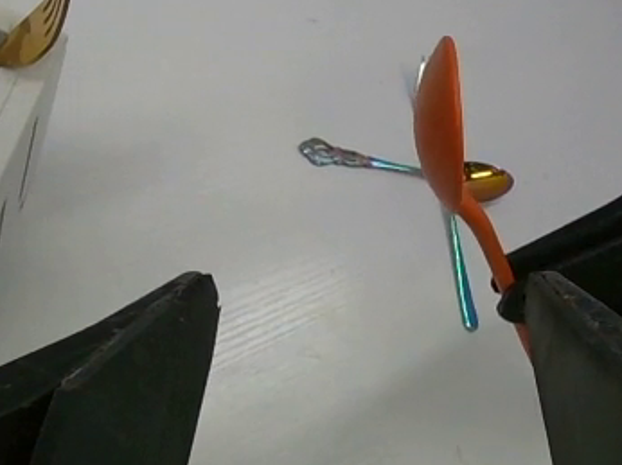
The approach-axis offset between the TCP and the gold fork seen at x=35, y=36 is 12.3 cm.
The orange spoon seen at x=437, y=122 lies roughly 4.1 cm from the fingertips.
With the gripper as reference, the gold fork seen at x=35, y=36 sits to the left.
